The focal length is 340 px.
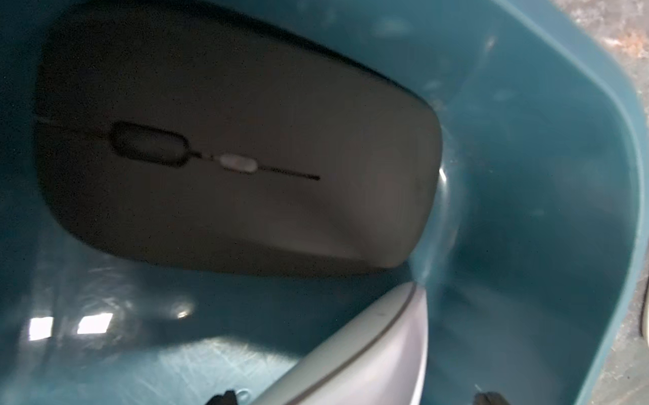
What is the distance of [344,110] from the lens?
93 millimetres

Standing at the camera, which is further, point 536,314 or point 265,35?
point 536,314

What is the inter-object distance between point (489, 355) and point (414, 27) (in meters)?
0.11

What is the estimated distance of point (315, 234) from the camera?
0.312 feet

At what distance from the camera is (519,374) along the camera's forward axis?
10.8 cm

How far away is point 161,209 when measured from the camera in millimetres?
82

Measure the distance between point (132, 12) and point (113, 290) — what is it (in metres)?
0.07

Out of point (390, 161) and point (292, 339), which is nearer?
point (390, 161)

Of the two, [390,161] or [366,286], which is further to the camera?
[366,286]

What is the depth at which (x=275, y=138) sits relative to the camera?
0.09 metres

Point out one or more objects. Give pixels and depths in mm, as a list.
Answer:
- storage box (620, 167): 78 mm

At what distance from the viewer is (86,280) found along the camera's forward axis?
98mm

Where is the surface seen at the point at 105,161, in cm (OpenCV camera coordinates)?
(-4.7, -0.8, 7.8)

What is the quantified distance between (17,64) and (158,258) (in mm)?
49

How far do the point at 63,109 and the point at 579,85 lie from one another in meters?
0.11

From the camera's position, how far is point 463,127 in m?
0.11

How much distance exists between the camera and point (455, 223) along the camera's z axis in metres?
0.13

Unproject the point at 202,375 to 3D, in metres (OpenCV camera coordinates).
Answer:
(-0.040, 0.054, 0.114)
